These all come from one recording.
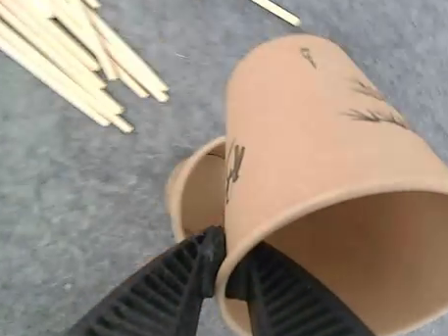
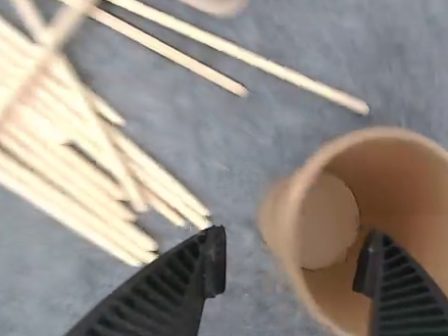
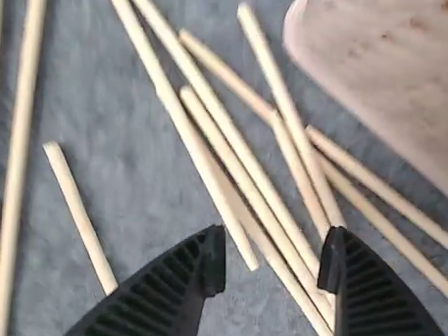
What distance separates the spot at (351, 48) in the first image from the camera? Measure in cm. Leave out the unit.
32.6
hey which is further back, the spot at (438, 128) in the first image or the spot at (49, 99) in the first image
spot at (438, 128) in the first image
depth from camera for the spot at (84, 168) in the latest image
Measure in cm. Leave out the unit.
18.9
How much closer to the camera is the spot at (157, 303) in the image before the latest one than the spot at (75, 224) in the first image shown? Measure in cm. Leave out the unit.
17.6
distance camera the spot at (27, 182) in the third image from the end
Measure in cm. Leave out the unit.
26.9
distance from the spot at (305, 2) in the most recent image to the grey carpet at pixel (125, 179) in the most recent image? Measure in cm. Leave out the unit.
10.4
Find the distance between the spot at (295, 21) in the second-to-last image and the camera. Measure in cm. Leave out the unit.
24.1
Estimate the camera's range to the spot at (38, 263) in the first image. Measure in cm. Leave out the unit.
27.0
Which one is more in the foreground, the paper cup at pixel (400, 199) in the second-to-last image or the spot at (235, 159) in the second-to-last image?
paper cup at pixel (400, 199) in the second-to-last image
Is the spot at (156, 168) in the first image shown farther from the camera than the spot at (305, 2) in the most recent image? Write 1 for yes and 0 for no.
1
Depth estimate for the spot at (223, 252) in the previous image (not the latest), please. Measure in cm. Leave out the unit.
12.6
